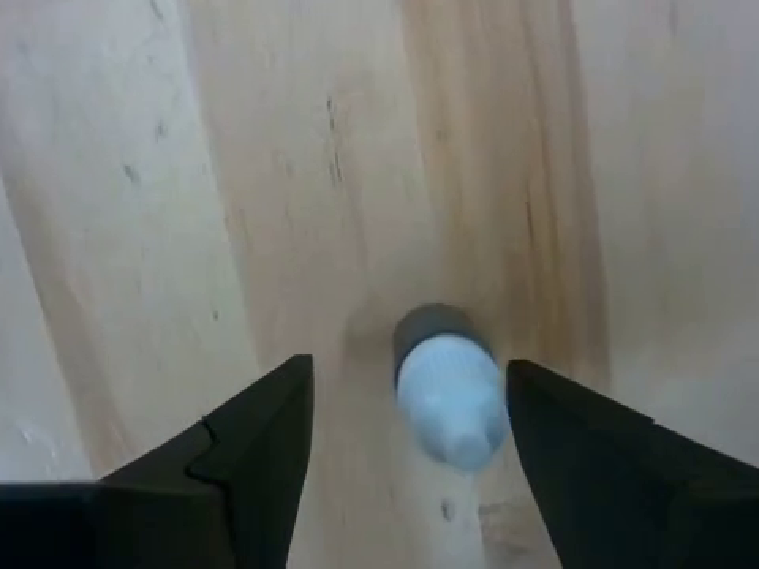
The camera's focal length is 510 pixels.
The separation between the fingertips and the small bottle at (449, 391) measures 0.023 metres.
